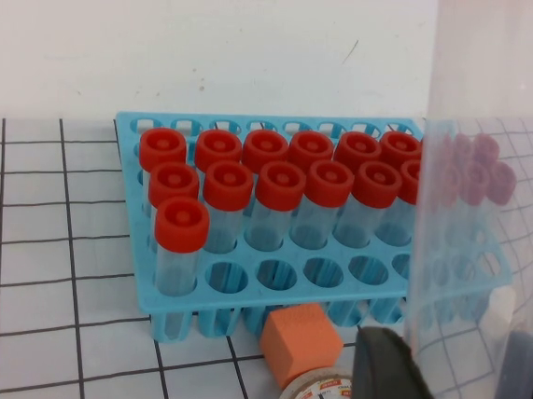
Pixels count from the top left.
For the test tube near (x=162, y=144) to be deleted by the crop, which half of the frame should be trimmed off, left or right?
Left.
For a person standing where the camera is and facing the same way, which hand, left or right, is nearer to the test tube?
Left.
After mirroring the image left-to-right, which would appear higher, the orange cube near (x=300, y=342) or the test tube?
The test tube.
